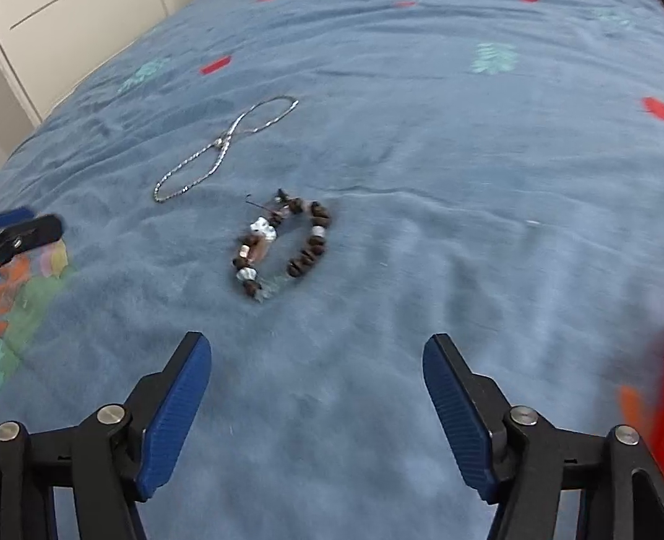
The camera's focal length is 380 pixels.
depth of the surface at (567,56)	34.0 cm
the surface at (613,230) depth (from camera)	19.8 cm
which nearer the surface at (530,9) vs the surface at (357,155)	the surface at (357,155)
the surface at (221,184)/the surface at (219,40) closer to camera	the surface at (221,184)
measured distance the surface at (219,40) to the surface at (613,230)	58.3 cm
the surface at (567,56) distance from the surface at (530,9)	18.8 cm
